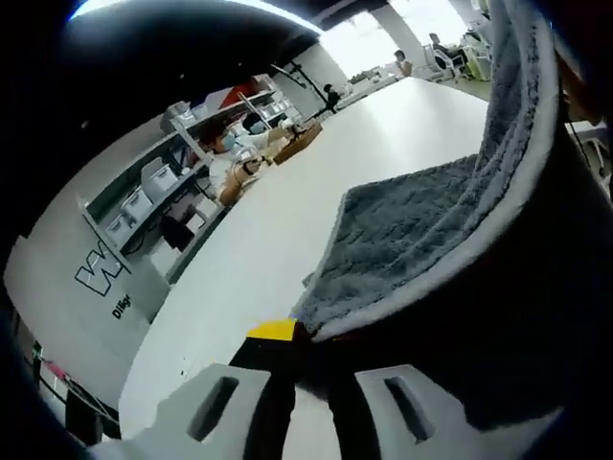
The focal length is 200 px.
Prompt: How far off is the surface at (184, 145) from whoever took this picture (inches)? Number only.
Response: 101.2

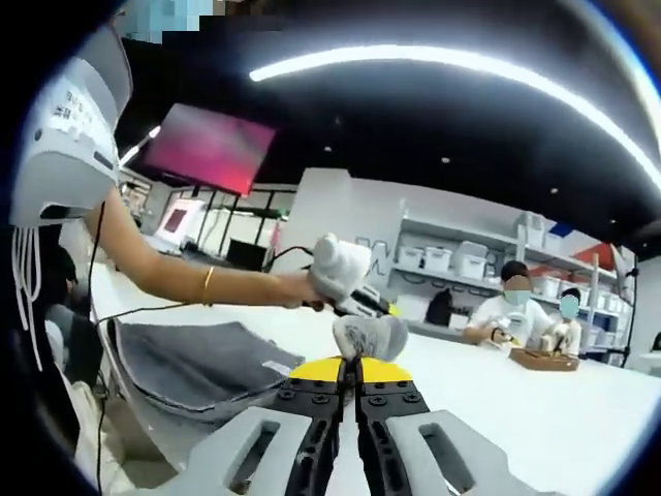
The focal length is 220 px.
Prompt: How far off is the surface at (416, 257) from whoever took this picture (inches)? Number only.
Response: 98.2

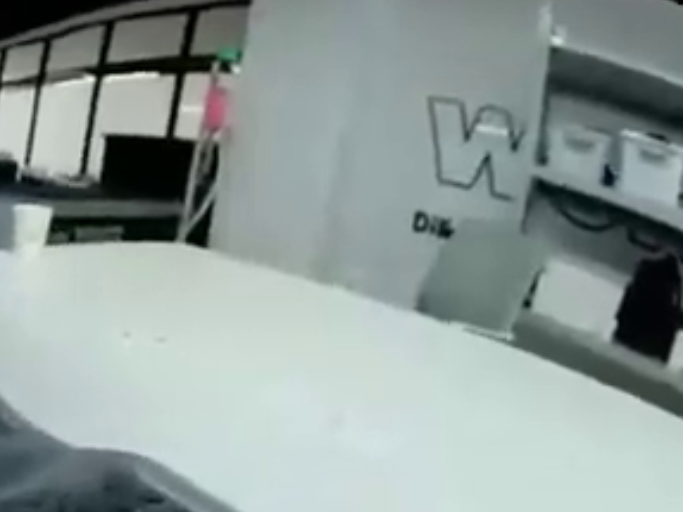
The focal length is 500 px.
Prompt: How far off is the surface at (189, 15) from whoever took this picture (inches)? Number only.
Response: 150.3

